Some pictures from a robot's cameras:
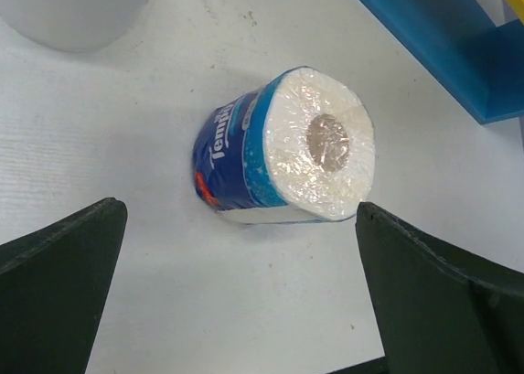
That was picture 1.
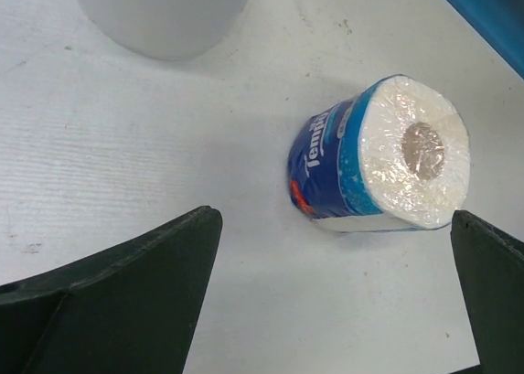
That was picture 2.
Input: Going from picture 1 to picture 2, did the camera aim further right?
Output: no
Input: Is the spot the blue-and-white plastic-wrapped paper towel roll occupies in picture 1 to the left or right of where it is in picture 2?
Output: left
